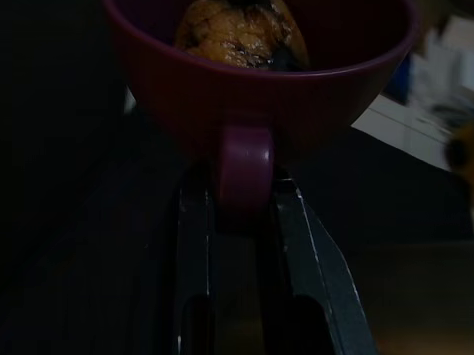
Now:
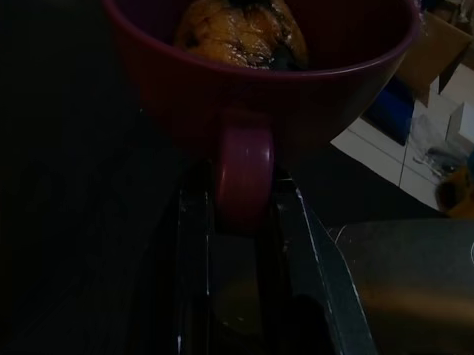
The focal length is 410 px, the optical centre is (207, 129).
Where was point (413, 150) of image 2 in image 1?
[416, 109]
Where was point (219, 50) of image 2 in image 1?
moved
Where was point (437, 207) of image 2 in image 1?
[447, 168]
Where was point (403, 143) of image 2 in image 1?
[405, 103]
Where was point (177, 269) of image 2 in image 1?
on the gripper
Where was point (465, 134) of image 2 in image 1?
[467, 84]
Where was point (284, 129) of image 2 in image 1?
on the gripper
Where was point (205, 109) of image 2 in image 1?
on the gripper
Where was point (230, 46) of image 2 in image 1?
moved
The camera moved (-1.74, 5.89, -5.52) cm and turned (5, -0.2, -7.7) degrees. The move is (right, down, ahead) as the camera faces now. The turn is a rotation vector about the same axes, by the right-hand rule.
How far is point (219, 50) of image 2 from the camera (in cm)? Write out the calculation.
Match in image 1: it moved, so can't triangulate
Estimated depth: about 13.8 cm
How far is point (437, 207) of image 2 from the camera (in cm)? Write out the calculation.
Match in image 1: (447, 168)
Lens distortion: small
Corrected for the turn = (447, 168) rotated by (-5, 0.2, 7.7) degrees = (443, 237)
Shift in y = 237 - 207 = 30 px
Pixels from centre = 237 - 129 = 108 px
Depth = (focal length * move down - pixels from centre * move ahead) / shift = (410 * 5.89 - 108 * (-5.52)) / 30 = (2414.9 - (-596.16)) / 30 = 3011.06 / 30 = 100.4 cm
